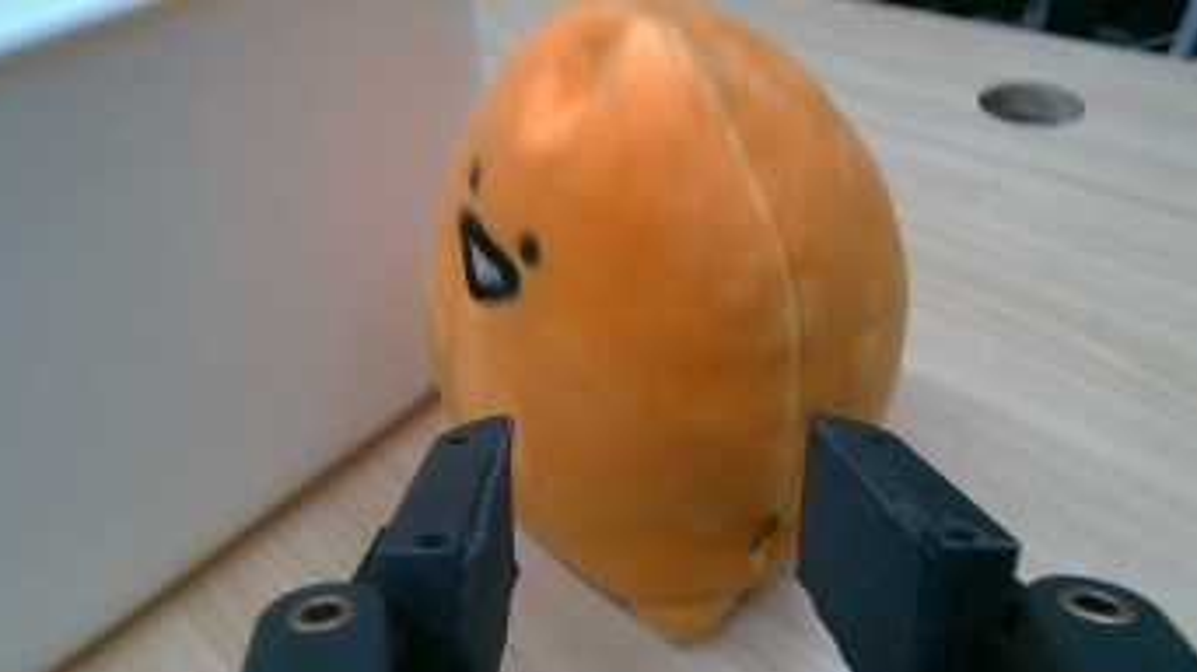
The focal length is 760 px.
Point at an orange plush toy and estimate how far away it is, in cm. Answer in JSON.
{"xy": [670, 295], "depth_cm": 13.7}
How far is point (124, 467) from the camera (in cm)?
19.0
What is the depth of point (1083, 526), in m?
0.214
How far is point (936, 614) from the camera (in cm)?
7.2
